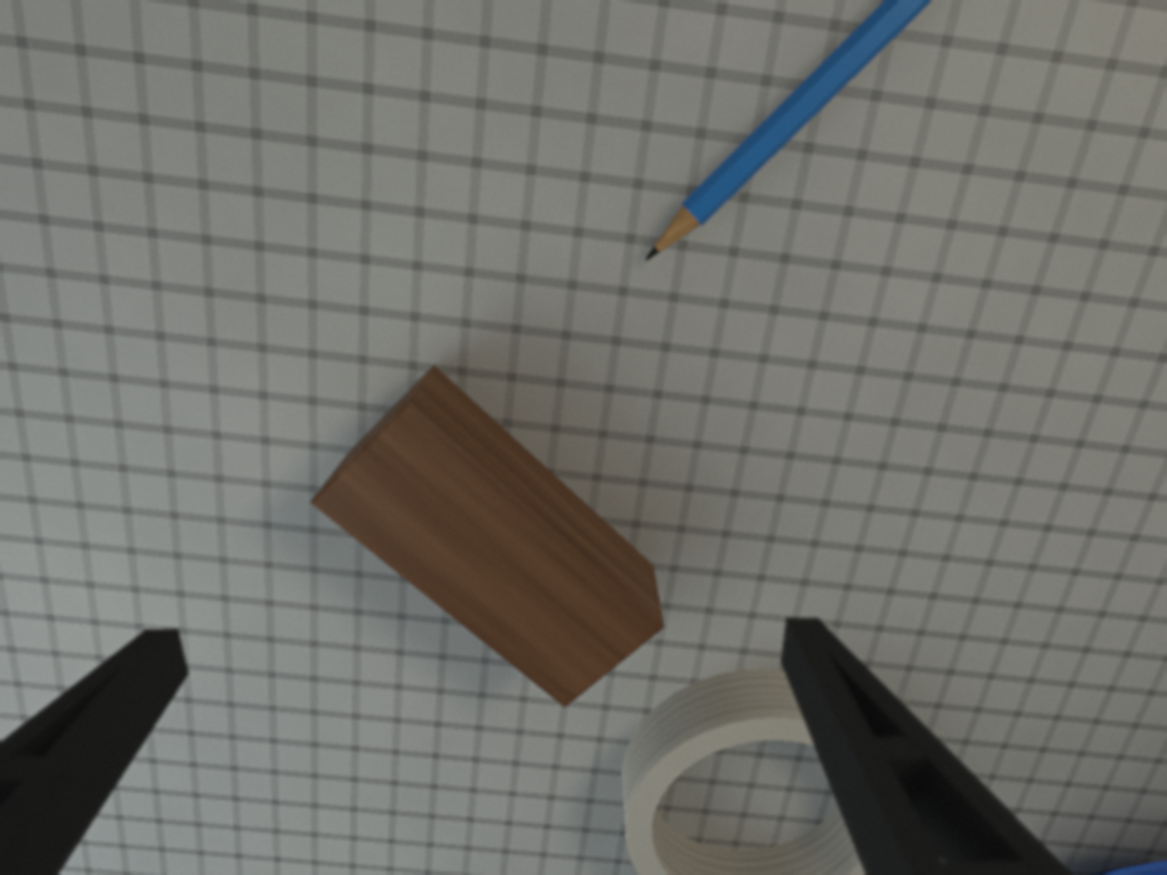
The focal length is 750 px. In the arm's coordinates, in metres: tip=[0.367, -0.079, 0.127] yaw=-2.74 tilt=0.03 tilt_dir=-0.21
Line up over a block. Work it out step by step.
Block: pixel (495, 540)
Where the gripper would land: (539, 366)
Error right in the image ≈ -0.011 m
Error up in the image ≈ -0.038 m
Image right, in the arm's axes = (cos(yaw), sin(yaw)) = (cos(-2.74), sin(-2.74)) = (-0.920, -0.391)
Image up, in the arm's axes = (-sin(yaw), cos(yaw)) = (0.391, -0.920)
Move = error right * image right + error up * image up = -0.011 * (-0.920, -0.391) + (-0.038) * (0.391, -0.920) = (-0.005, 0.039) m
Target = tip + move = (0.367, -0.079) + (-0.005, 0.039) = (0.362, -0.040) m
Distance to move = sqrt((-0.005)^2 + 0.039^2) = 0.039 m
Already lined up (within 0.02 m)? 0.039 >= 0.02, so no
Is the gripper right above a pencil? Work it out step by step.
Pencil: pixel (790, 117)
Where the gripper would land: (539, 366)
Error right in the image ≈ 0.066 m
Error up in the image ≈ 0.068 m
Image right, in the arm's axes = (cos(yaw), sin(yaw)) = (cos(-2.74), sin(-2.74)) = (-0.920, -0.391)
Image up, in the arm's axes = (-sin(yaw), cos(yaw)) = (0.391, -0.920)
Move = error right * image right + error up * image up = 0.066 * (-0.920, -0.391) + 0.068 * (0.391, -0.920) = (-0.034, -0.088) m
Target = tip + move = (0.367, -0.079) + (-0.034, -0.088) = (0.333, -0.167) m
Distance to move = sqrt((-0.034)^2 + (-0.088)^2) = 0.094 m
Lined up (within 0.02 m)? 0.094 >= 0.02, so no
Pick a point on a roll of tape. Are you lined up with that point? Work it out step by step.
Roll of tape: pixel (699, 733)
Where the gripper would land: (539, 366)
Error right in the image ≈ 0.050 m
Error up in the image ≈ -0.115 m
Image right, in the arm's axes = (cos(yaw), sin(yaw)) = (cos(-2.74), sin(-2.74)) = (-0.920, -0.391)
Image up, in the arm's axes = (-sin(yaw), cos(yaw)) = (0.391, -0.920)
Move = error right * image right + error up * image up = 0.050 * (-0.920, -0.391) + (-0.115) * (0.391, -0.920) = (-0.091, 0.086) m
Target = tip + move = (0.367, -0.079) + (-0.091, 0.086) = (0.276, 0.007) m
Distance to move = sqrt((-0.091)^2 + 0.086^2) = 0.125 m
Lined up (within 0.02 m)? 0.125 >= 0.02, so no
